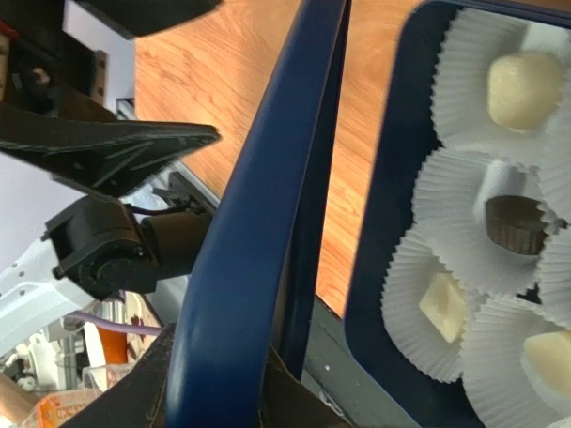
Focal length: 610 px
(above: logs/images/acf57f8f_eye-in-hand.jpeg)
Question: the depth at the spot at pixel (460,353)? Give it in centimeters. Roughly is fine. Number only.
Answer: 31

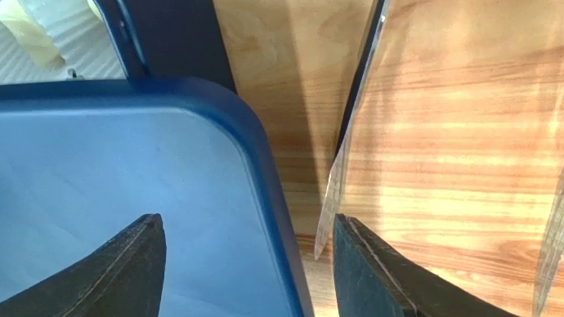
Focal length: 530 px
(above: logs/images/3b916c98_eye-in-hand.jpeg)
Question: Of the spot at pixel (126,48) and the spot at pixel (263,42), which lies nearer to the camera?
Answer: spot at pixel (126,48)

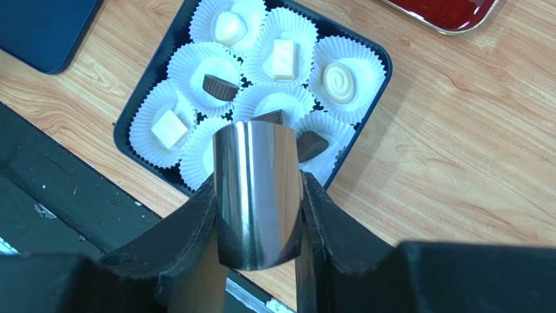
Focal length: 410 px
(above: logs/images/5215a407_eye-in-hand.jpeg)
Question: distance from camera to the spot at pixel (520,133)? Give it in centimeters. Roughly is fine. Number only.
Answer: 35

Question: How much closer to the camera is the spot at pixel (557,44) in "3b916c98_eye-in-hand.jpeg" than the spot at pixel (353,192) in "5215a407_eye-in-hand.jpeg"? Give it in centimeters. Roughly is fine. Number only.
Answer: 20

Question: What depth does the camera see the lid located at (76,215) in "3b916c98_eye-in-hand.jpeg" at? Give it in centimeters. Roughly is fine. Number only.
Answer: 20

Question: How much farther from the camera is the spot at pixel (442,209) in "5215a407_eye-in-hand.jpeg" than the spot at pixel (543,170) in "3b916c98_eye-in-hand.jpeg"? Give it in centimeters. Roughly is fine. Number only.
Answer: 16

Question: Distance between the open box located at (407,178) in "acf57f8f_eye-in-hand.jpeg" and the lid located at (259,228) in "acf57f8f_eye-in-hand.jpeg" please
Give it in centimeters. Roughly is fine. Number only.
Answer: 21

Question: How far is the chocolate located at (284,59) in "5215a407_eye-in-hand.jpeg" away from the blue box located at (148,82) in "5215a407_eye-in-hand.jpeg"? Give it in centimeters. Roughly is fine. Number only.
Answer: 12

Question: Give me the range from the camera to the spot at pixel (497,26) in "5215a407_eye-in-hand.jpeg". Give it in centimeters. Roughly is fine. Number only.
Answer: 36

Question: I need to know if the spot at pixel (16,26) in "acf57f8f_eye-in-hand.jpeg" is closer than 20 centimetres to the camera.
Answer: no

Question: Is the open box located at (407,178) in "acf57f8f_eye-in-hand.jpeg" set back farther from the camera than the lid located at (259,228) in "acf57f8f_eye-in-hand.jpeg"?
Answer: yes

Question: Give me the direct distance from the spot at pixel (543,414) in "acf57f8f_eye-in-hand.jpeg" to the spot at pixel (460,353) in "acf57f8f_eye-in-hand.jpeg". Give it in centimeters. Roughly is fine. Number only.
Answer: 5

